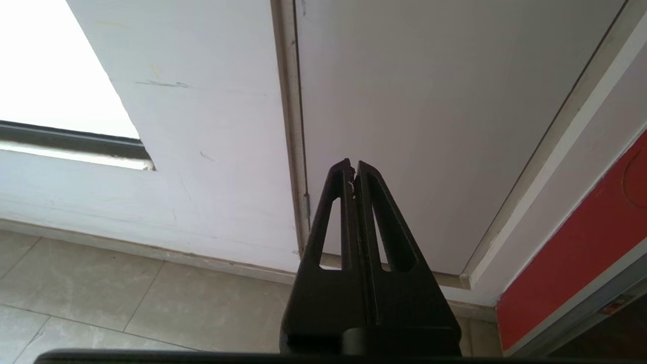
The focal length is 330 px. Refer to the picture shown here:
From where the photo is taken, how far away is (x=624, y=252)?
56.6 centimetres

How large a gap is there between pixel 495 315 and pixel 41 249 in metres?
1.755

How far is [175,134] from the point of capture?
2.648 feet

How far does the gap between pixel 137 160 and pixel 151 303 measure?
562 mm

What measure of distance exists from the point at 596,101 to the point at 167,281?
4.437 ft

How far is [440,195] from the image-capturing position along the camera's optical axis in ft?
2.717

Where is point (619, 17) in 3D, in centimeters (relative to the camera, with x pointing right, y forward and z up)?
(45.1, 49.8, 25.5)

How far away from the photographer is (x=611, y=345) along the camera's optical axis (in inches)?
29.87

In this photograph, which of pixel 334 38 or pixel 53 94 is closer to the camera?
pixel 334 38

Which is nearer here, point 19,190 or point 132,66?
point 132,66

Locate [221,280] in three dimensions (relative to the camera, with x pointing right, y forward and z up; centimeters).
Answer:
(-38.3, 123.9, -35.7)

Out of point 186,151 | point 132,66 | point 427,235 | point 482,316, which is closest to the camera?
point 132,66

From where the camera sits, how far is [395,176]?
811 mm

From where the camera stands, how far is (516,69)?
0.578 m

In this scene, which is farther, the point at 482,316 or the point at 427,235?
the point at 482,316

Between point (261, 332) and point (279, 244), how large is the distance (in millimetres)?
319

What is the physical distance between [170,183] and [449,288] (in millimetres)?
923

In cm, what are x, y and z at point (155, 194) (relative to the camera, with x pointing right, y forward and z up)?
(-51.2, 100.1, -2.8)

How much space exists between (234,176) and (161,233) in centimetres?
48.3

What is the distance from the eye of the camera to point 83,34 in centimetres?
65.4

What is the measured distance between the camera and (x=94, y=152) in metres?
0.956

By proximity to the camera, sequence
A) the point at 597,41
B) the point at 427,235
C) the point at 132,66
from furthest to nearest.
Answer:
the point at 427,235 > the point at 132,66 > the point at 597,41

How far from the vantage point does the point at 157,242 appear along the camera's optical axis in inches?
47.87
